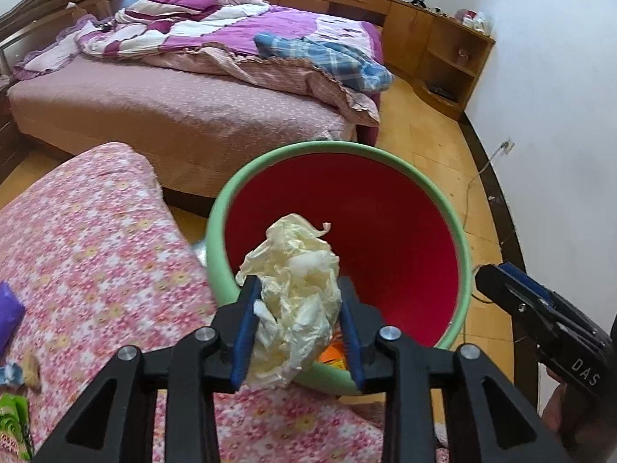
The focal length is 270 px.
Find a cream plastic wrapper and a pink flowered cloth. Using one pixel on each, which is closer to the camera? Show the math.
Cream plastic wrapper: at (297, 267), depth ≈ 11.1 cm
Pink flowered cloth: at (100, 265), depth ≈ 18.1 cm
Compare the depths: 11.1 < 18.1
Closer to the camera: cream plastic wrapper
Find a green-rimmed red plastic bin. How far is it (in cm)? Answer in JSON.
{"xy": [396, 236], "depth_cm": 32.2}
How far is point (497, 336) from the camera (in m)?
0.748
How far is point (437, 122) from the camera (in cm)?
176.7
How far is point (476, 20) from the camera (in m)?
1.354
